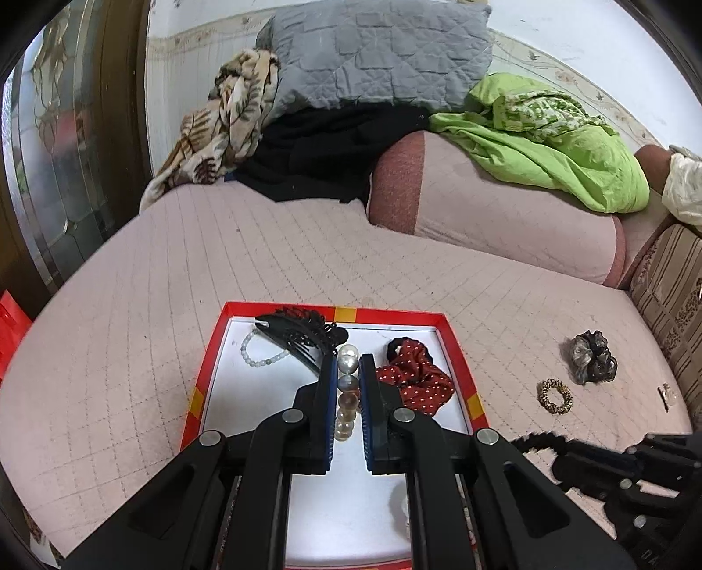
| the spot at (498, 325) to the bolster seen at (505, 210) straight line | 294 mm |
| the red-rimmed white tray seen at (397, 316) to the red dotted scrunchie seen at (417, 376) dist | 91 mm |
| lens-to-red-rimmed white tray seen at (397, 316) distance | 313 mm |
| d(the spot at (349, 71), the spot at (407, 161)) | 274 mm |
